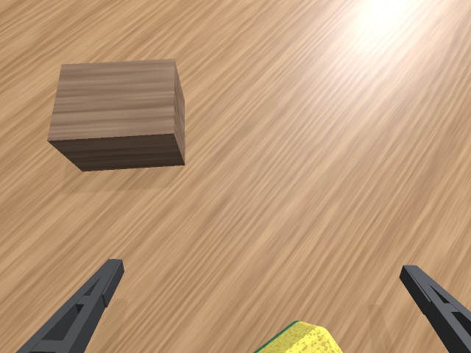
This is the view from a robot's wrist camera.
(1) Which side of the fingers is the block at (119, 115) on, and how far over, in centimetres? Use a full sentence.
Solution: The sideways correction needed to align the end effector with the block at (119, 115) is 6.1 centimetres to the left.
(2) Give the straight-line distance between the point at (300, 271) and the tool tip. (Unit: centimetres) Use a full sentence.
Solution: The point at (300, 271) sits 3.5 centimetres from the gripper's fingertips.
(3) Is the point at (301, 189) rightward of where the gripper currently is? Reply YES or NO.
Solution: YES
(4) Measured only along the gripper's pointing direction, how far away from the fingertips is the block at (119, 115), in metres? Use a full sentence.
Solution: Ignoring sideways offset, the block at (119, 115) is ahead of the fingertips along the tool axis by 0.043 metres.
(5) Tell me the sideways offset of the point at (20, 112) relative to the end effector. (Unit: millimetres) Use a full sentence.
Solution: The off-center distance of the point at (20, 112) from the gripper centerline is 133 millimetres to the left.
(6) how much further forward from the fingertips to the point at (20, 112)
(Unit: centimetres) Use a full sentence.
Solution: In the pointing direction, the distance still to close between the jaws and the point at (20, 112) is 8.1 centimetres.
